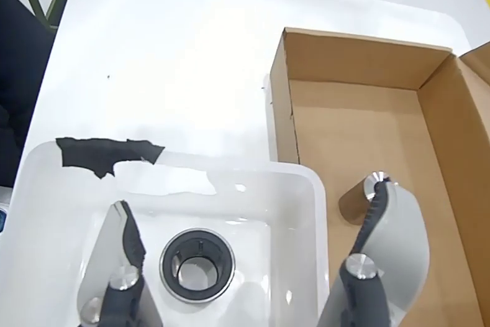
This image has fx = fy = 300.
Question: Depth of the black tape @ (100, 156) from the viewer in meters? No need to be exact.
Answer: about 0.20 metres

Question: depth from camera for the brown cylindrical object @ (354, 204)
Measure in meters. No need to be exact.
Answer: about 0.28 metres

